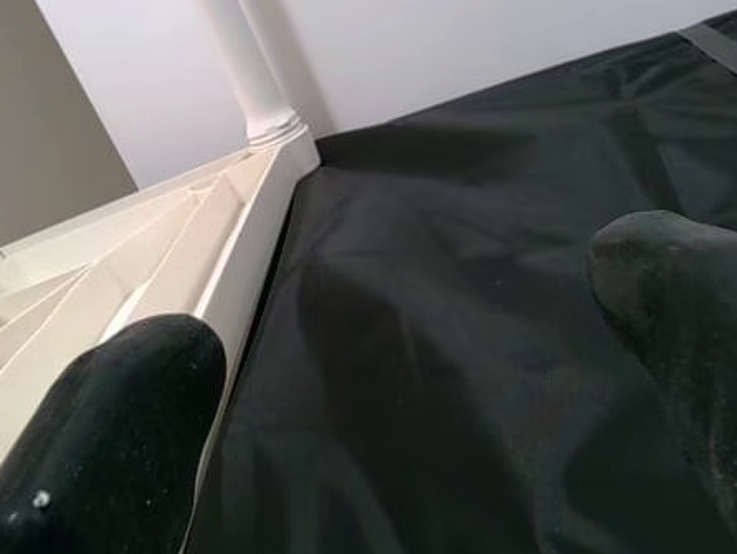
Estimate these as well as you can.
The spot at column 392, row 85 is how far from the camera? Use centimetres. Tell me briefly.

The spot at column 392, row 85 appears at a camera distance of 62 centimetres.

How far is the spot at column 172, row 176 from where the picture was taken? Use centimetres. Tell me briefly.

The spot at column 172, row 176 sits 65 centimetres from the camera.

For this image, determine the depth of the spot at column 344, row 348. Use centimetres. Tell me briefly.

The range from the camera to the spot at column 344, row 348 is 33 centimetres.

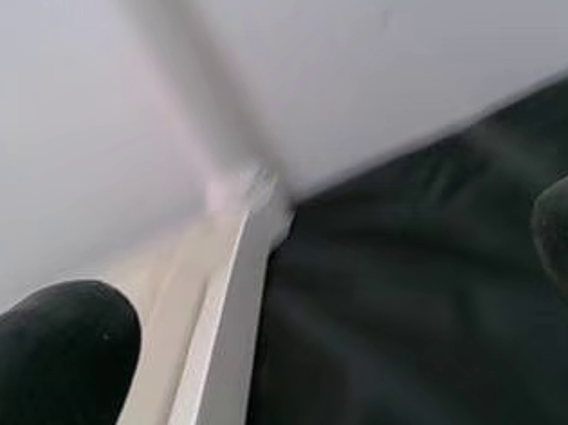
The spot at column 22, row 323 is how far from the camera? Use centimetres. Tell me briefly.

The spot at column 22, row 323 appears at a camera distance of 9 centimetres.

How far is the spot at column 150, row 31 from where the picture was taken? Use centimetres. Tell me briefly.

The spot at column 150, row 31 sits 54 centimetres from the camera.

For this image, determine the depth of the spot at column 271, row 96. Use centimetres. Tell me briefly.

The range from the camera to the spot at column 271, row 96 is 55 centimetres.

